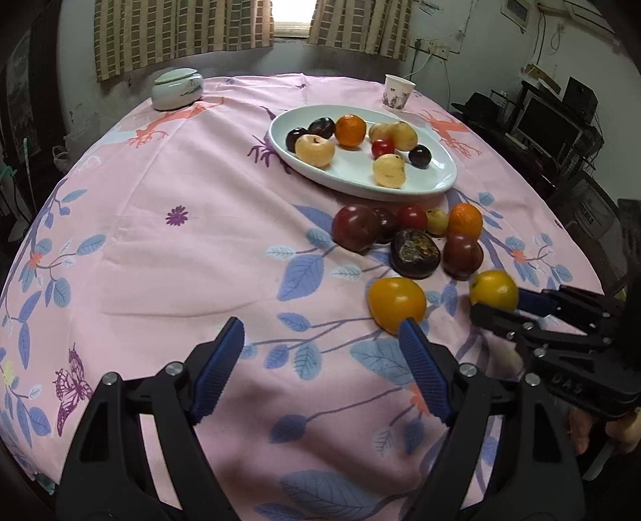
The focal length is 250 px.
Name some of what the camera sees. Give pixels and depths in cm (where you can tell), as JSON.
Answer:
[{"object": "lidded ceramic jar", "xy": [177, 89], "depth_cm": 39.1}, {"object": "white oval plate", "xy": [353, 176]}, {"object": "paper cup", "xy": [398, 92], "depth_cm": 44.8}]

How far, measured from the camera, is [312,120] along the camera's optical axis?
0.346 m

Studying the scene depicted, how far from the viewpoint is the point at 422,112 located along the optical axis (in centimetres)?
51.0

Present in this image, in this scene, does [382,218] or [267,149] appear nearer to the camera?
[382,218]

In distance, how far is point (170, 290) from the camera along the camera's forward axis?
165 millimetres

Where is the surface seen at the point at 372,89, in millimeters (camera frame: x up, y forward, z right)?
(483, 593, 153)

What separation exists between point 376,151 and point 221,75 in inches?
42.97

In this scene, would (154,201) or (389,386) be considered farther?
(154,201)

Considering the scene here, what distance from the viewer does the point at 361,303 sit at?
0.178 m

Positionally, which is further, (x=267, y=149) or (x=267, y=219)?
(x=267, y=149)

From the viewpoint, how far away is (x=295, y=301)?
173 millimetres

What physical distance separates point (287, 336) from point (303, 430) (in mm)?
63

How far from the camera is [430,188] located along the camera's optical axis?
0.280 metres

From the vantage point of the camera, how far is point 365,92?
55.8cm

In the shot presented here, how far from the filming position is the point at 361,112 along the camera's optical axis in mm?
375

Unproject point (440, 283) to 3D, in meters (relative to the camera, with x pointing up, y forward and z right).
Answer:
(-0.025, 0.197, 0.105)

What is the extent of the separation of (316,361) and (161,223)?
0.193 meters

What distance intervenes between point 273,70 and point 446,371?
1290 millimetres
